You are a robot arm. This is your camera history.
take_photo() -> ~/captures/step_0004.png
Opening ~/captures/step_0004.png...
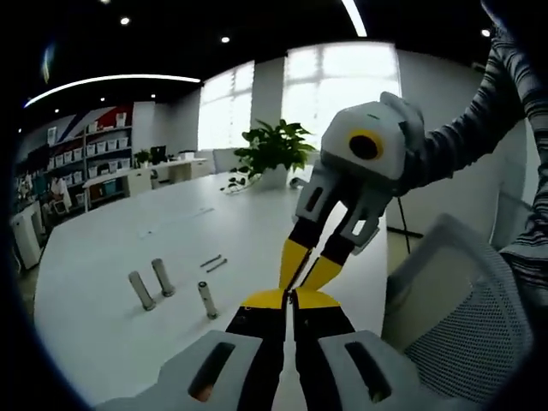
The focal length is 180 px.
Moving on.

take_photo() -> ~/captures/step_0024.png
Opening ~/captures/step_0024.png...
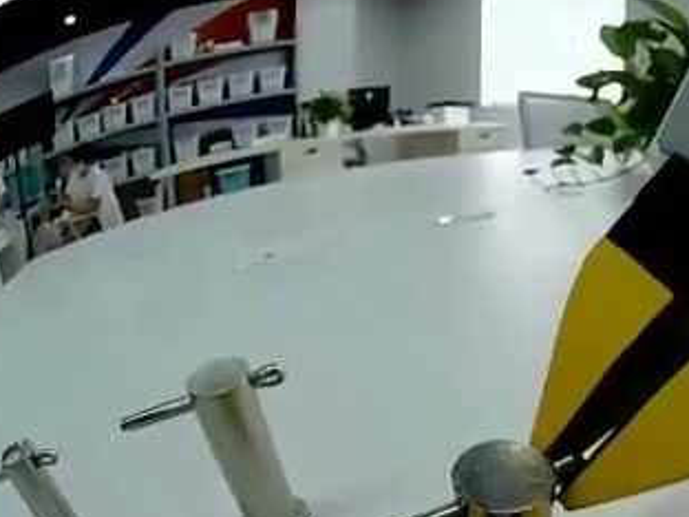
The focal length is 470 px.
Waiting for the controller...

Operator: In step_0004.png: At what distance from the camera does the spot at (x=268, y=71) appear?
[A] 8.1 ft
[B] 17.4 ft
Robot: A
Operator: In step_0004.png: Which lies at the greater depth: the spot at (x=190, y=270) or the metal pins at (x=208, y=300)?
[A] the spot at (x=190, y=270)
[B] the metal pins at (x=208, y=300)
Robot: A
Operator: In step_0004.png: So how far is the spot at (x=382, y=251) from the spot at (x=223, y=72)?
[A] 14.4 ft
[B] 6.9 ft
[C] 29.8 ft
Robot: A
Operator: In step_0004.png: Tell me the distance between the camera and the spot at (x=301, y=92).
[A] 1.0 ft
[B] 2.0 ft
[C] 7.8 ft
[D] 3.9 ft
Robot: C
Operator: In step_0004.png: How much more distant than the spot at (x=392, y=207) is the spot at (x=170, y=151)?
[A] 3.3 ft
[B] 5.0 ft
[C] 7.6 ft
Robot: C
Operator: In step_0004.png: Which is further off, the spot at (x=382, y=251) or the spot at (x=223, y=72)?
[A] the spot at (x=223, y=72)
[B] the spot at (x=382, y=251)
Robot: A
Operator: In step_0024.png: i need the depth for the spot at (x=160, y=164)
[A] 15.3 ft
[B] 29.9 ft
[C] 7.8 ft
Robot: A
